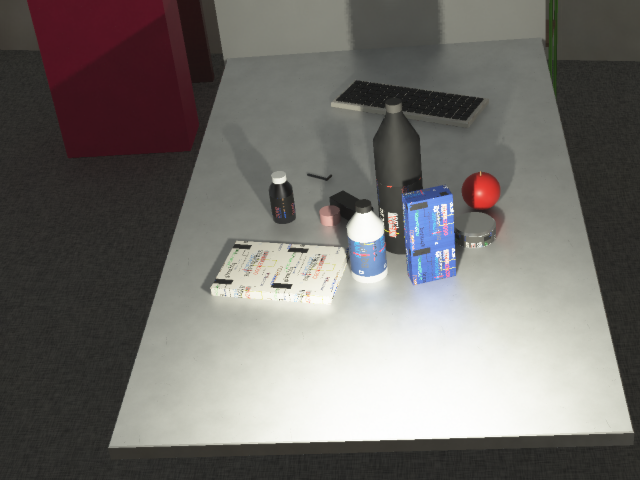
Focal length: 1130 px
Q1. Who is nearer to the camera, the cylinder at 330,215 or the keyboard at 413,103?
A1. the cylinder

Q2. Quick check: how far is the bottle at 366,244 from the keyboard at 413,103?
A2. 0.71 meters

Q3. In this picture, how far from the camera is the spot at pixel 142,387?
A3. 1.96 meters

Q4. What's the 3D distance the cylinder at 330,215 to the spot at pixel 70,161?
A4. 2.18 meters

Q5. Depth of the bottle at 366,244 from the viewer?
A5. 2.09 meters

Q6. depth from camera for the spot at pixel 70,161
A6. 4.25 meters

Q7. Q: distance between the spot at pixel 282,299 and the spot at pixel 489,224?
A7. 0.43 meters

